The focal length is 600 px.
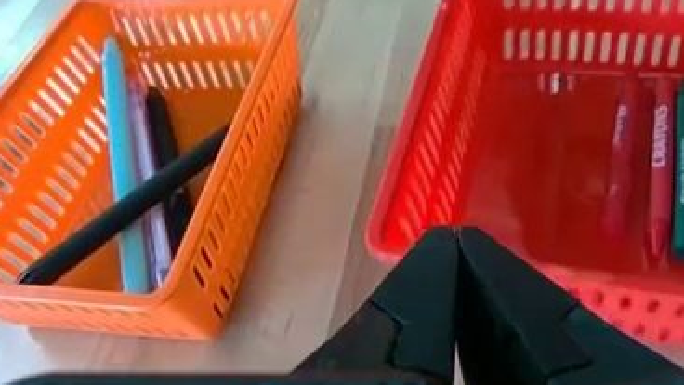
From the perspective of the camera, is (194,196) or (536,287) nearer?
(536,287)

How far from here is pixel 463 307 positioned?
0.086 metres

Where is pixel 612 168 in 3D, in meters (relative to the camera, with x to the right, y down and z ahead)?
(0.105, -0.009, 0.225)

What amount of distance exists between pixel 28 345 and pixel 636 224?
232 mm

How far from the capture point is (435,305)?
0.074 m

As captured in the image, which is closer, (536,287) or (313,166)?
(536,287)

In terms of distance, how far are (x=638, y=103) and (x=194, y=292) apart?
19.0cm

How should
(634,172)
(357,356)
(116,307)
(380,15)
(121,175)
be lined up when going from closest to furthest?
(357,356)
(116,307)
(634,172)
(121,175)
(380,15)

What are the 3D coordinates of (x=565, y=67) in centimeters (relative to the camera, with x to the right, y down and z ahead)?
(10.1, -5.6, 26.1)

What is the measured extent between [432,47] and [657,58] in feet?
0.360

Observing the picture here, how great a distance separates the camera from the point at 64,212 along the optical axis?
273mm

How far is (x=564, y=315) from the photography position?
0.070 meters

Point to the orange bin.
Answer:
(105, 166)

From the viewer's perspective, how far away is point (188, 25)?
11.08 inches

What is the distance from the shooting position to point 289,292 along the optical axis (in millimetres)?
230

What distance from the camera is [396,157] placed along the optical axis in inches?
7.12

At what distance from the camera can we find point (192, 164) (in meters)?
0.255

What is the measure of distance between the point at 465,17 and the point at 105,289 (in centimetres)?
18.0
